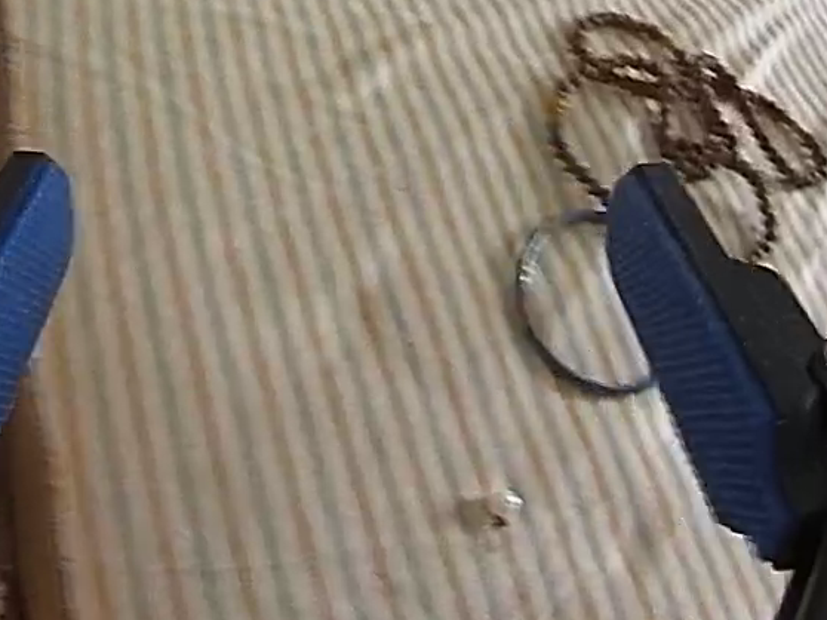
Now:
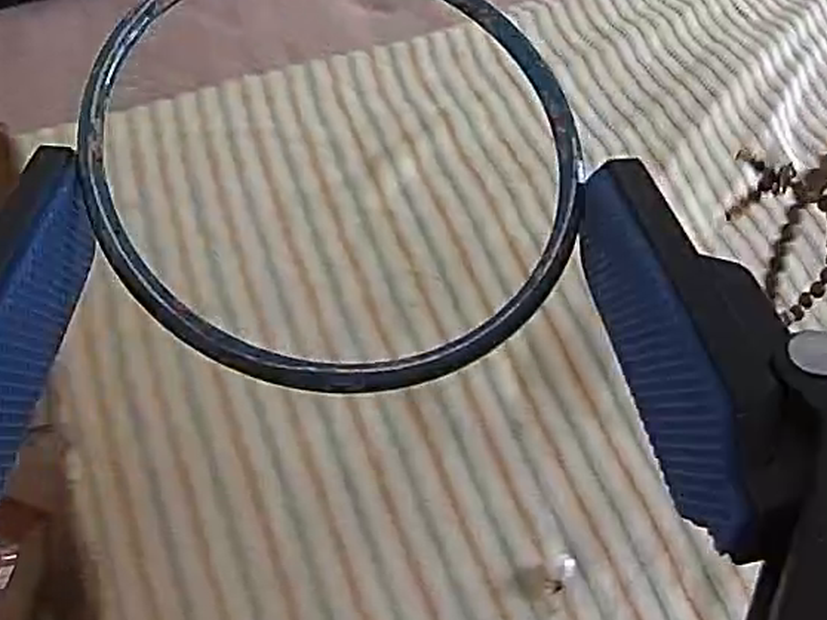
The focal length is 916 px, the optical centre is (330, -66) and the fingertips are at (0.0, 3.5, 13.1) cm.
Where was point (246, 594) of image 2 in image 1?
[184, 497]
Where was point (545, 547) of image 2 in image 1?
[489, 479]
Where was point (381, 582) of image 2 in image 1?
[323, 498]
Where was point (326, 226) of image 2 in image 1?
[297, 121]
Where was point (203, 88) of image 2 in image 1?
out of view
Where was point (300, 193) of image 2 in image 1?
[272, 84]
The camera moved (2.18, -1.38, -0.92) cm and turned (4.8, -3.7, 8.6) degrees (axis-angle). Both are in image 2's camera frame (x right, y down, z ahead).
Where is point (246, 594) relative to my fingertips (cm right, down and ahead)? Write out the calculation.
Match in image 1: (184, 497)
Lens distortion: too large to triangulate
Depth ≈ 20.8 cm
Right of the camera ≈ -2.4 cm
Down from the camera ≈ 18.6 cm
Offset = (right, down, depth) - fingertips = (-2.4, 18.6, 20.8) - (0.0, 3.5, 13.1) = (-2.4, 15.1, 7.7) cm
Between the fingers? no
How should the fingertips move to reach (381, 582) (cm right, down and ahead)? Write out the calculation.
Match in image 1: (323, 498)
Lens distortion: large, but it has little effect on this depth
Without the rotation = (323, 498) rotated by (-4.8, 3.7, -8.6) degrees = (479, 602)
Disparity in x = 479 - 381 = 98 px
Pixels from centre = 479 - 330 = 149 px
Depth = (focal length × move right - pixels from centre × move ahead) / disparity = (916 × 2.18 - 149 × (-0.92)) / 98 = (1996.88 - (-137.08)) / 98 = 2133.96 / 98 = 21.8 cm
Right of the camera ≈ 1.5 cm
Down from the camera ≈ 18.9 cm
Offset = (right, down, depth) - fingertips = (1.5, 18.9, 21.8) - (0.0, 3.5, 13.1) = (1.5, 15.4, 8.7) cm
Between the fingers? no
